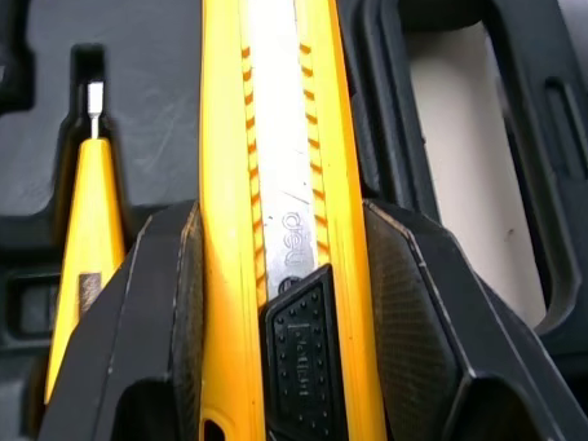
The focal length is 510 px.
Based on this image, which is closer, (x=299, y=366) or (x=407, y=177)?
(x=299, y=366)

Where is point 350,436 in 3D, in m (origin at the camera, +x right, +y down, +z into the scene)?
(0.009, 0.034, 0.081)

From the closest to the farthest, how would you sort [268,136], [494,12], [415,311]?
[415,311] → [268,136] → [494,12]

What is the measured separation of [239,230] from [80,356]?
3.6cm

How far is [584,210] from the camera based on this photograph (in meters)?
0.112

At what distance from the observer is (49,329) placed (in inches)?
4.36

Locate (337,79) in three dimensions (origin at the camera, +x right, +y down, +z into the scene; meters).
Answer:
(0.008, -0.027, 0.100)

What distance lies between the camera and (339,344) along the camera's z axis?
0.274 ft

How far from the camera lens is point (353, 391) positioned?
81 mm

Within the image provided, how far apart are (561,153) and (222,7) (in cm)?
8.0

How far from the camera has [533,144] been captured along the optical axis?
0.117 metres

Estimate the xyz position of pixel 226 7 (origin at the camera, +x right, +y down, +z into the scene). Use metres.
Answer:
(-0.014, -0.044, 0.104)

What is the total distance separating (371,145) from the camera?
0.113 metres

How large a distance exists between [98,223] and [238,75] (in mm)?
43

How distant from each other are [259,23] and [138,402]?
7.9 centimetres

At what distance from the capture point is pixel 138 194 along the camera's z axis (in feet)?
0.348

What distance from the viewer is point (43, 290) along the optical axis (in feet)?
0.370

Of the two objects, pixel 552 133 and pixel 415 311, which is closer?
pixel 415 311

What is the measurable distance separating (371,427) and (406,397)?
0.46 inches

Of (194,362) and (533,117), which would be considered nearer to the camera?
(194,362)

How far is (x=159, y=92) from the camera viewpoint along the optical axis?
0.114 m

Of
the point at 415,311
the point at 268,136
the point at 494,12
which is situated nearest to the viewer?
the point at 415,311

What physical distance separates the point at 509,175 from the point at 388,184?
57 millimetres
